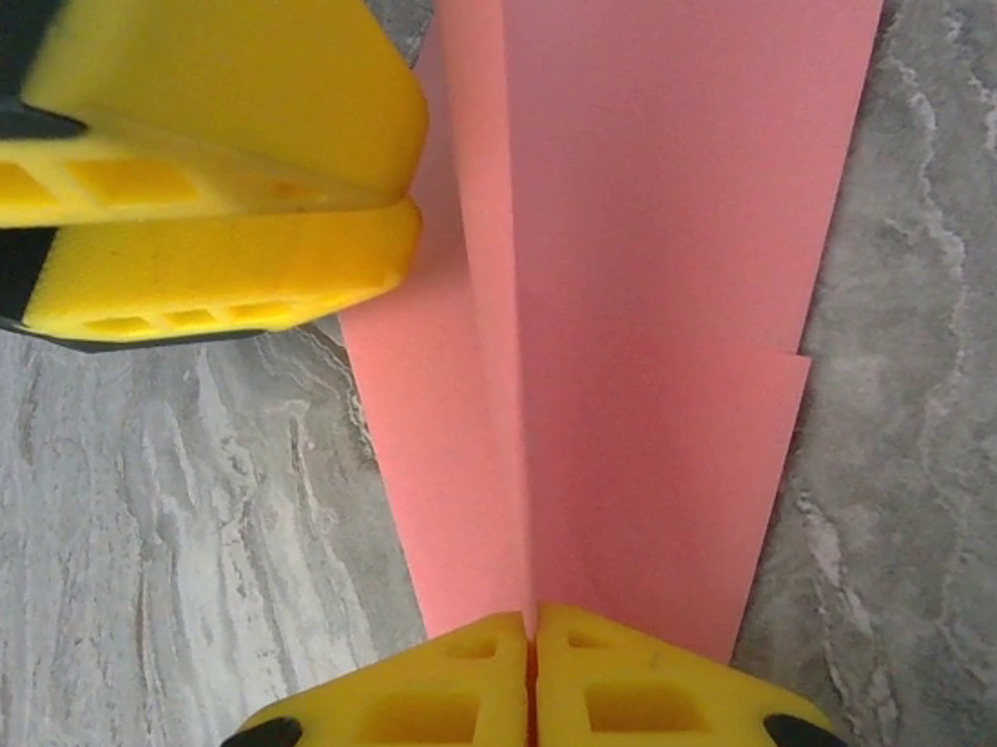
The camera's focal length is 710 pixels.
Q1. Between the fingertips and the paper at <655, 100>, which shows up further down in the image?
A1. the fingertips

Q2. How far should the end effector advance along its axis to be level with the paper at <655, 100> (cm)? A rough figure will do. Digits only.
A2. 6

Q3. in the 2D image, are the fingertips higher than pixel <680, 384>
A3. no

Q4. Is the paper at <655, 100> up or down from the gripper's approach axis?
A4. up

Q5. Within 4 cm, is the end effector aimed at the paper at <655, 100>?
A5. no

